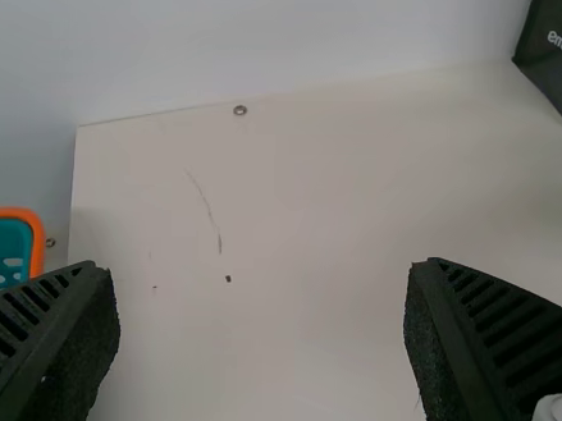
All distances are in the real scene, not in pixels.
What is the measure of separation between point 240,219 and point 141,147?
0.141 m

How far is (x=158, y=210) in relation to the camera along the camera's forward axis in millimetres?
446

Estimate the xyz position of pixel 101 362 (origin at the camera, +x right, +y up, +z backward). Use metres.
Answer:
(-0.040, -0.034, -0.111)

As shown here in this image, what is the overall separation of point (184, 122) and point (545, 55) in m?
0.379

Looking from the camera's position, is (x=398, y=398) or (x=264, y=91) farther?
(x=264, y=91)

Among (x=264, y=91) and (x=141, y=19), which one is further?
(x=264, y=91)

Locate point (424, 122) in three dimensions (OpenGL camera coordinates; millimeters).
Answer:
(145, 89, -503)

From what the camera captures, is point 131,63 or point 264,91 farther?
point 264,91

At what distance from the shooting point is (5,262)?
424mm

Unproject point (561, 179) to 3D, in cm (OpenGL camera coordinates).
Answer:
(25.3, 2.8, -44.3)

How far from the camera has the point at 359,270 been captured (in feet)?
1.291

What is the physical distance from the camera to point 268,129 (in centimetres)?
50.8

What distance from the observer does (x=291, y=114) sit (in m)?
0.521

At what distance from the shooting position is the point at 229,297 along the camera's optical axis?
0.384 metres

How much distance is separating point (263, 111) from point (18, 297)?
44.2 cm

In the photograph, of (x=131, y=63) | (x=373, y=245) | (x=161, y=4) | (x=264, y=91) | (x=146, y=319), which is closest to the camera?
(x=146, y=319)

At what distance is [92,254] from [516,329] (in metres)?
0.385

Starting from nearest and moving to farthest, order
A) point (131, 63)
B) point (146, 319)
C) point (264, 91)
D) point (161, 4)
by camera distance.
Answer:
point (146, 319) < point (161, 4) < point (131, 63) < point (264, 91)

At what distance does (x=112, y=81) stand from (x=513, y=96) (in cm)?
41.3

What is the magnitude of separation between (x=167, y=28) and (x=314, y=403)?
0.355 meters

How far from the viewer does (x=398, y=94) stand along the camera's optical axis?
1.751 feet

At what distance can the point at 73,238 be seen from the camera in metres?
0.431

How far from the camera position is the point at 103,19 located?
0.456m
